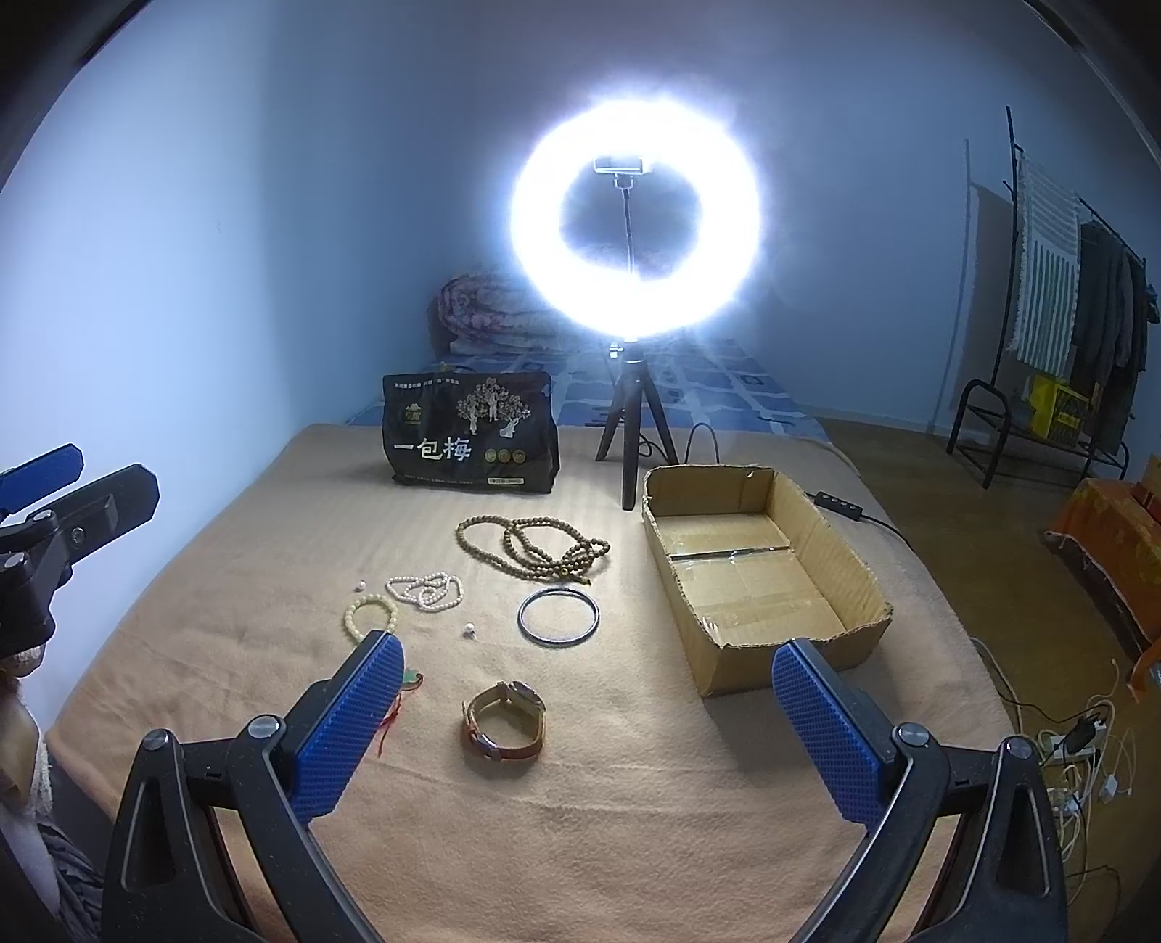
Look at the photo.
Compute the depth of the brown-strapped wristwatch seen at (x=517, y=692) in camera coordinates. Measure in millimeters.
About 302 mm.
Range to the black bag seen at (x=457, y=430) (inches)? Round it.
About 22 in.
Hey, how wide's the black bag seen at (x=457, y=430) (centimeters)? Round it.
About 15 cm.
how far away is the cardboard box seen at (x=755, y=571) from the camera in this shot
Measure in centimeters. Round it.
About 43 cm.
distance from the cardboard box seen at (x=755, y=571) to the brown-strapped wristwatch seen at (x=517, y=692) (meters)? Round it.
About 0.27 m.
